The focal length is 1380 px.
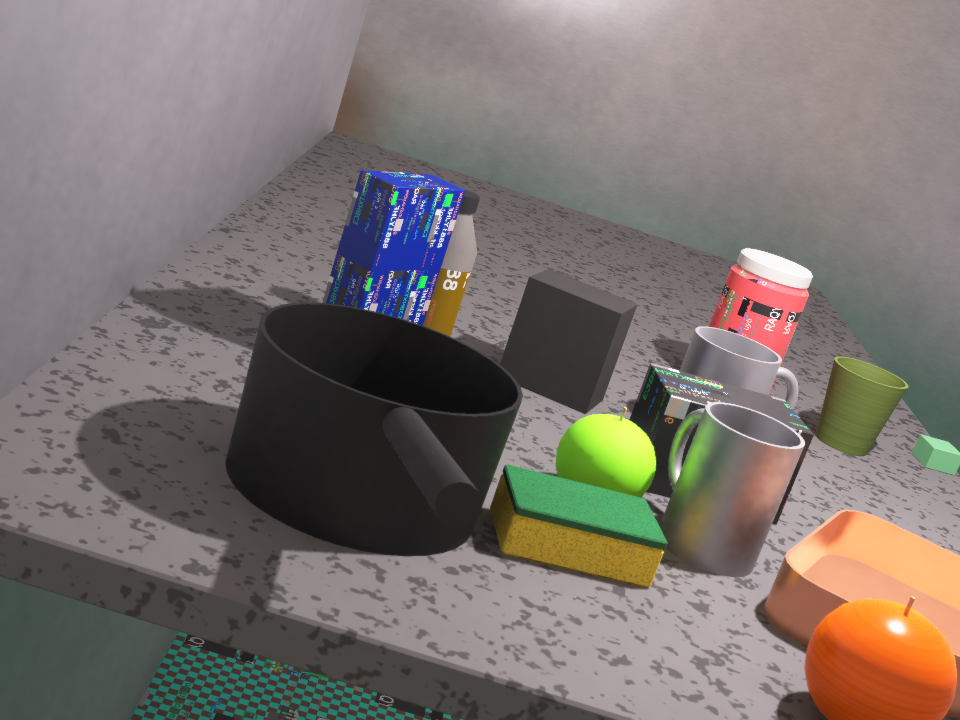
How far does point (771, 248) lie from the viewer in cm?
342.5

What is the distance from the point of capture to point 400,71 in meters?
3.28

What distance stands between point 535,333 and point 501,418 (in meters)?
0.37

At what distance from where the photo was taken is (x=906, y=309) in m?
3.48

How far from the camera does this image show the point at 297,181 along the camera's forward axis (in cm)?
169.1

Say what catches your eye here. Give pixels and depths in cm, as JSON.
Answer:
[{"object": "pot", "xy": [346, 435], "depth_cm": 79.1}]

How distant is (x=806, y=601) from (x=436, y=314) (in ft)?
1.35

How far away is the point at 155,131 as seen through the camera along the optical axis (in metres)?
1.03

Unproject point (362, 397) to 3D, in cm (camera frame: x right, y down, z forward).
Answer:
(-6.6, 2.1, 78.3)

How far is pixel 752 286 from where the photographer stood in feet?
4.30

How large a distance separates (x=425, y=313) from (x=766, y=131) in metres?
2.39

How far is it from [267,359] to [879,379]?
743 millimetres

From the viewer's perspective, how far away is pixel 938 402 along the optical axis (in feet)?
11.67

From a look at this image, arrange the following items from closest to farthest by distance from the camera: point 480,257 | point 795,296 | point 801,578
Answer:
1. point 801,578
2. point 795,296
3. point 480,257

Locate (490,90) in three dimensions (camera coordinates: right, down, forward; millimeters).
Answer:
(25, -641, 3294)

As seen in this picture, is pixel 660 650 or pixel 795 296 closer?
pixel 660 650

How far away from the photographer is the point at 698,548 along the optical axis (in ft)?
3.10

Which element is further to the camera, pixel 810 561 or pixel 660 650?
pixel 810 561
